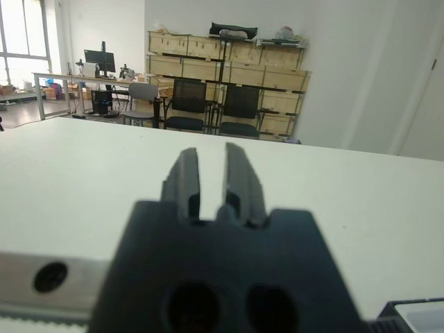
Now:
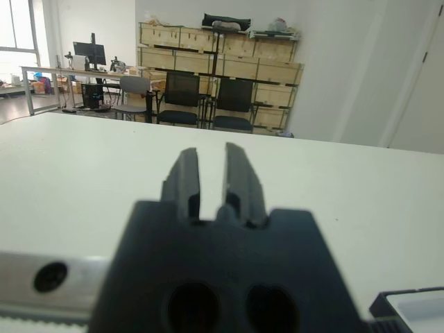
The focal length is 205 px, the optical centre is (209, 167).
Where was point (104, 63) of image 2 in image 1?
[113, 70]
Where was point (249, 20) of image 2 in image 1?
[256, 28]
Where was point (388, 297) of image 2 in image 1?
[396, 306]
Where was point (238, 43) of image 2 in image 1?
[245, 51]
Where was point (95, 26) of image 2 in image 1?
[106, 35]
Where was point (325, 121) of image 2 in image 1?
[332, 128]
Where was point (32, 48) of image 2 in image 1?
[44, 55]
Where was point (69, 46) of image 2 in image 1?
[80, 53]
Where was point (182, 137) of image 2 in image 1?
[188, 141]
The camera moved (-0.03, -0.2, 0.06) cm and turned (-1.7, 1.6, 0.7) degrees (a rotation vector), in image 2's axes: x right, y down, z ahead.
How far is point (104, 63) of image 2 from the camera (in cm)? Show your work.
In image 1: (113, 70)
Lens distortion: small
Corrected for the turn = (113, 70) rotated by (1.7, -1.6, -0.7) degrees = (103, 62)
Parallax in x = 103 - 104 = -1 px, too small to triangulate
Depth by eye: about 285.7 cm
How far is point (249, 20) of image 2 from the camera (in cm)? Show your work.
In image 1: (256, 28)
Lens distortion: small
Corrected for the turn = (256, 28) rotated by (1.7, -1.6, -0.7) degrees = (249, 19)
Parallax in y = 19 - 20 = -1 px, too small to triangulate
Depth by eye: about 245.6 cm
